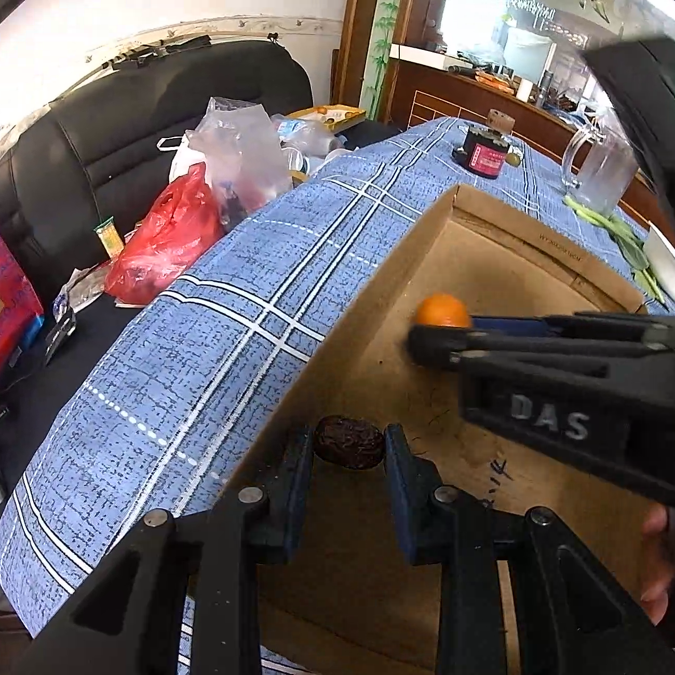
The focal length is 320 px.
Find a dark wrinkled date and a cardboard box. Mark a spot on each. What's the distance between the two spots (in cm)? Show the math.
Dark wrinkled date: pixel (351, 444), depth ≈ 11.8 cm
Cardboard box: pixel (348, 608), depth ≈ 9.6 cm
Difference in the image plane ≈ 6.7 cm
Depth difference = 11.8 − 9.6 = 2.2 cm
Total distance = √(difference in the image plane² + depth difference²) = √(6.7² + 2.2²) = 7.1 cm
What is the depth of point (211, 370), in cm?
13.7
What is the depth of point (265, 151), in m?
0.561
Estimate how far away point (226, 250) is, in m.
0.185
